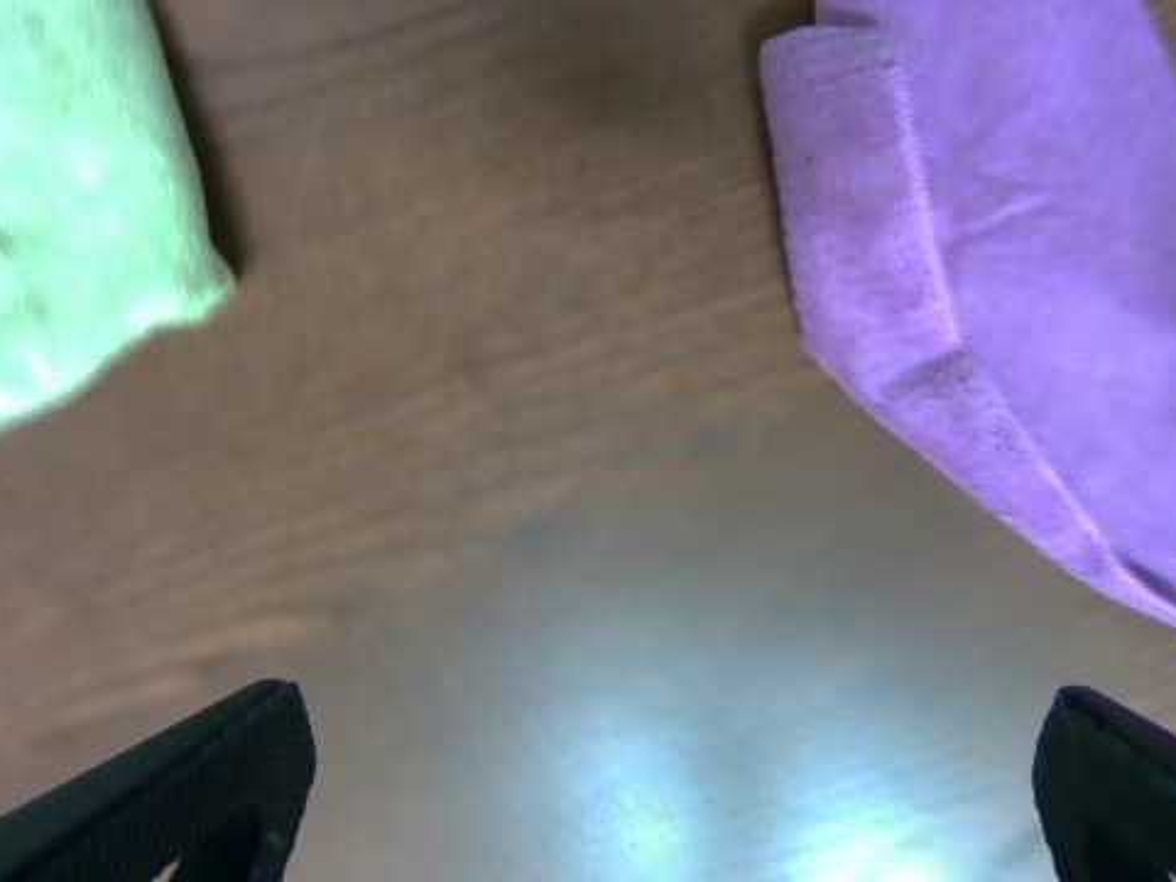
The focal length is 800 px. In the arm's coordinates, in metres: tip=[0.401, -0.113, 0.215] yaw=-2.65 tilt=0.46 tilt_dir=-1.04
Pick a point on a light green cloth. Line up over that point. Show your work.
Light green cloth: at (23, 224)
Where the gripper would land: (673, 530)
Error right in the image ≈ -0.238 m
Error up in the image ≈ 0.113 m
Image right, in the arm's axes = (cos(yaw), sin(yaw)) = (cos(-2.65), sin(-2.65)) = (-0.882, -0.472)
Image up, in the arm's axes = (-sin(yaw), cos(yaw)) = (0.472, -0.882)
Move = error right · image right + error up · image up = -0.238 · (-0.882, -0.472) + 0.113 · (0.472, -0.882) = (0.263, 0.013) m
Goal = tip + move = (0.401, -0.113) + (0.263, 0.013) = (0.664, -0.100) m
Length of the move = √(0.263² + 0.013²) = 0.263 m
Already lined up (within 0.02 m)? 0.263 ≥ 0.02, so no
